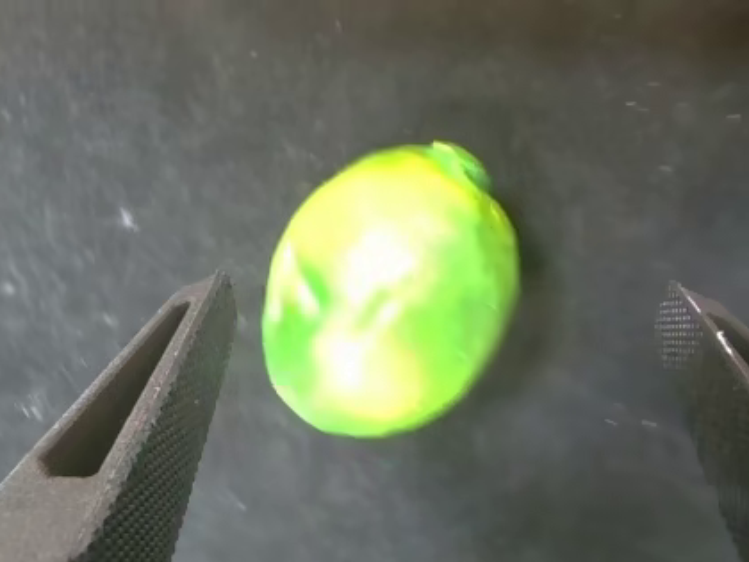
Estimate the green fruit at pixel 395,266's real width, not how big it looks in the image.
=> about 6 centimetres
